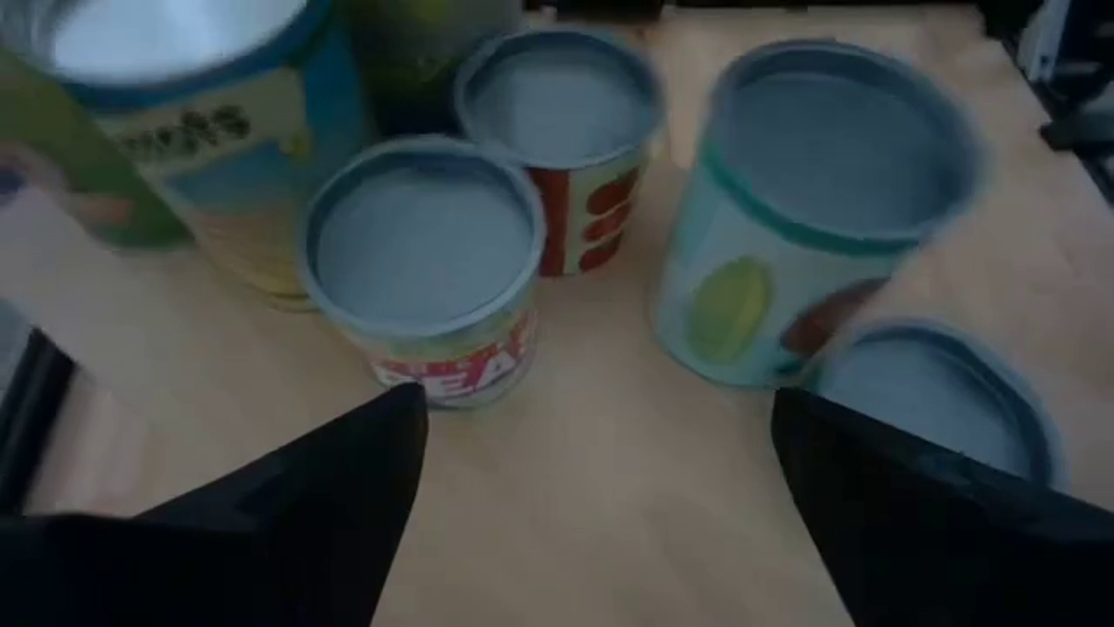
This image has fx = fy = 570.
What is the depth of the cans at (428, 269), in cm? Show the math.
Real size: about 5.6 cm
Opposite edges: (302, 257), (533, 280)
Apparent size = sqrt((533 - 302)^2 + (280 - 257)^2) = 232 px
Distance = focal length * real size / apparent size = 570 * 5.6 / 232 = 13.8 cm
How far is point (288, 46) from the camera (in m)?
0.12
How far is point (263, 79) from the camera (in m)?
0.12
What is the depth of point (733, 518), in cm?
16.2
